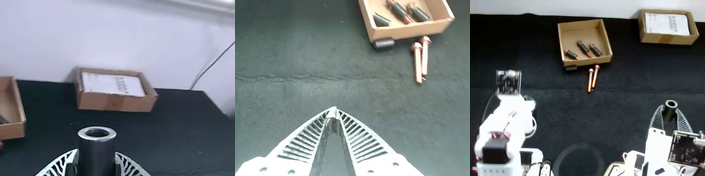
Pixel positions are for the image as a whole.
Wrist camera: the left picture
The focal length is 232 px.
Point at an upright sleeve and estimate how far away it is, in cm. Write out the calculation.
Location: (96, 169)
Opposite edges: (78, 164), (115, 165)
Apparent size = sqrt((115 - 78)^2 + (165 - 164)^2) = 37 px
True size: about 2.0 cm
Depth = focal length * true size / apparent size = 232 * 2.0 / 37 = 12.5 cm
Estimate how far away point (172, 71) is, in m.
0.625
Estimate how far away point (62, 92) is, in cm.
58.2
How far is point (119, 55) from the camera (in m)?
0.575
